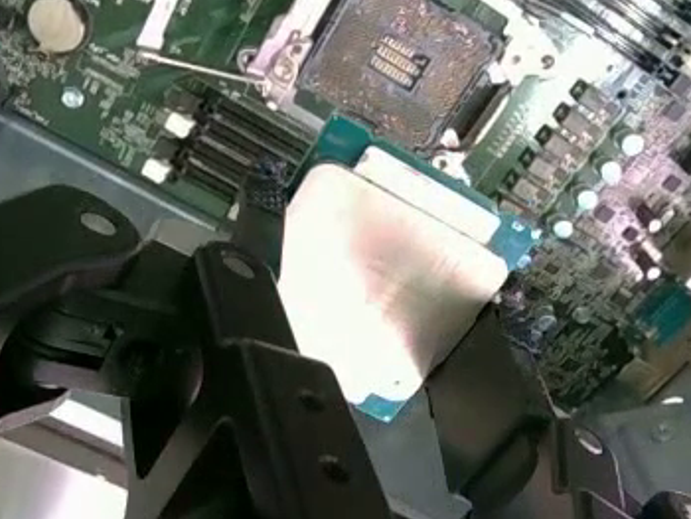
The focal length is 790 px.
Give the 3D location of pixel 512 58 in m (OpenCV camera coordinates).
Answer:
(0.060, -0.073, 0.294)

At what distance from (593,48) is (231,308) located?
237 millimetres

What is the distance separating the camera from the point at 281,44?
28.6 centimetres

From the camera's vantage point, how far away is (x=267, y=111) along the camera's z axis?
0.30m

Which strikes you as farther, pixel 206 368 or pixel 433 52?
pixel 433 52

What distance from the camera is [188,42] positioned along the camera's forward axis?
292mm

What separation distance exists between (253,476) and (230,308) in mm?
28

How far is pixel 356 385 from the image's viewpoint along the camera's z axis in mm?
157

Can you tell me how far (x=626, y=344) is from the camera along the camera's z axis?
1.151ft

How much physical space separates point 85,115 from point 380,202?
20.1 centimetres

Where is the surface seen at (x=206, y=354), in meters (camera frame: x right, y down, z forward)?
(-0.017, 0.011, 0.093)

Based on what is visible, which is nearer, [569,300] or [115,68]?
[115,68]

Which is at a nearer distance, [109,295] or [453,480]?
[109,295]

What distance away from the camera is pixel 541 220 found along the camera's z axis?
326 mm

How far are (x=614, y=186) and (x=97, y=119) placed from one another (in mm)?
205

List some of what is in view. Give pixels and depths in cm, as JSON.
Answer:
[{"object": "cpu", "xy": [382, 255], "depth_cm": 14.3}]

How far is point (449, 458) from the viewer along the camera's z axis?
13.8 centimetres

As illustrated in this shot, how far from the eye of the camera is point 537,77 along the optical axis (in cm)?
30.0
